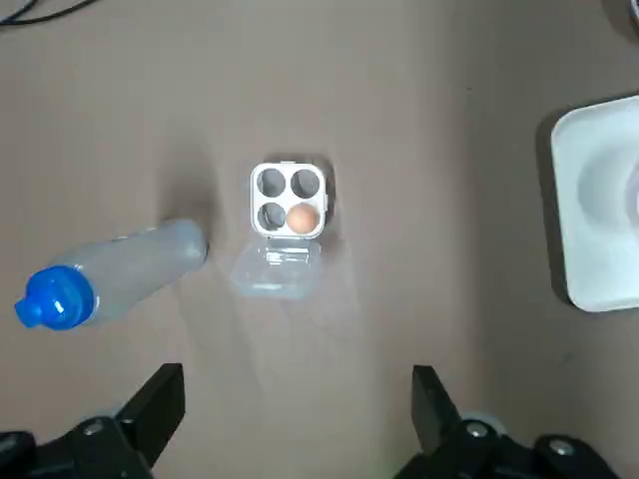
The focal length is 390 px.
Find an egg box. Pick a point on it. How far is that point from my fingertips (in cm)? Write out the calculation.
Where the fingertips would meet: at (300, 370), depth ≈ 15.6 cm
Egg box: at (283, 185), depth ≈ 53.6 cm
Forward = object depth − fingertip depth = 53.6 − 15.6 = 38.0 cm
Right of the fingertips ≈ -4.4 cm
Down from the fingertips ≈ -13.3 cm
Straight-line distance = √(forward² + right² + down²) = √(38.0² + (-4.4)² + (-13.3)²) = 40.5 cm
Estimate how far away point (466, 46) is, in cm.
48.8
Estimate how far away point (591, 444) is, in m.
0.56
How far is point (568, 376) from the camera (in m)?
0.55
